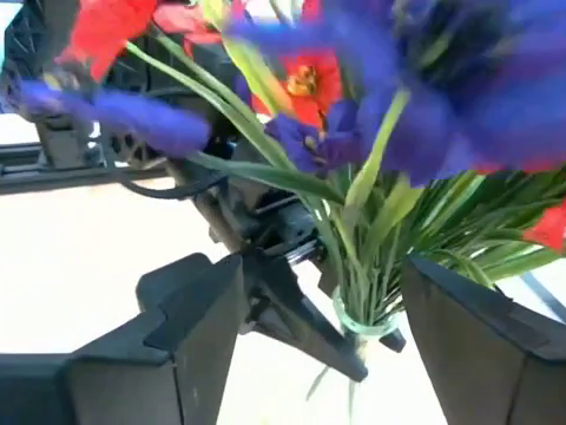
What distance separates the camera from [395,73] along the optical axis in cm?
8.9

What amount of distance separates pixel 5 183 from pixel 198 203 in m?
0.29

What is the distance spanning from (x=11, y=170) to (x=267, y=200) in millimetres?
350

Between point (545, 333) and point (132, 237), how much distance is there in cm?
38.0

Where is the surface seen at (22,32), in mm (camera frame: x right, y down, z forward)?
(-221, -153, 328)

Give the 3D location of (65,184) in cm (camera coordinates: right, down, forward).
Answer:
(-24.3, -3.1, 43.3)

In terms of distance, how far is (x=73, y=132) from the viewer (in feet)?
1.32

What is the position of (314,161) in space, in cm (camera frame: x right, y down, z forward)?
(1.0, -1.6, 11.9)

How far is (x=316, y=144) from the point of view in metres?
0.12

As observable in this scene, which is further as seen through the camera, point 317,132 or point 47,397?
point 317,132

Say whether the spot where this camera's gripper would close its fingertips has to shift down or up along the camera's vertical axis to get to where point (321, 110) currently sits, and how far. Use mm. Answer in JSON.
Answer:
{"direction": "up", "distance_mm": 47}

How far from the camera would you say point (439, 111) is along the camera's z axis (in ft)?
0.30

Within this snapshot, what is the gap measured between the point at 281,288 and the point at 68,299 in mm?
222

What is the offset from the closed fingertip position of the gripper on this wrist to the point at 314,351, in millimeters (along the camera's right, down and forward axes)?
(3, 56, 96)

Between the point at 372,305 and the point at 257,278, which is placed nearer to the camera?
the point at 372,305

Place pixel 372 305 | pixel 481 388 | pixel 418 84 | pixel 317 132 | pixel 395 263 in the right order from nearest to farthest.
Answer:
1. pixel 481 388
2. pixel 418 84
3. pixel 317 132
4. pixel 395 263
5. pixel 372 305

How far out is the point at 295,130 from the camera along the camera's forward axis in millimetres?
116

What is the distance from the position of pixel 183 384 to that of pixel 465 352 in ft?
0.17

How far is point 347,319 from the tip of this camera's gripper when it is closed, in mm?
84

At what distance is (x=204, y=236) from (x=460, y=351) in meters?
0.34

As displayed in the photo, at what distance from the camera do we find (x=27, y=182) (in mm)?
422

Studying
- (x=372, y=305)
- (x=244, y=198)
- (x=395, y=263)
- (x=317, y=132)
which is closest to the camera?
(x=317, y=132)

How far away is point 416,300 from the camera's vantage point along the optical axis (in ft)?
0.31

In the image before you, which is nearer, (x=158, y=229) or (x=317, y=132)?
(x=317, y=132)

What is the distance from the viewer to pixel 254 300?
0.687ft

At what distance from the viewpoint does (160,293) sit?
0.604 ft

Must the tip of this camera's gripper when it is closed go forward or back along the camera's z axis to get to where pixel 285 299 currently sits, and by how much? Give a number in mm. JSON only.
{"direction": "forward", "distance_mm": 93}
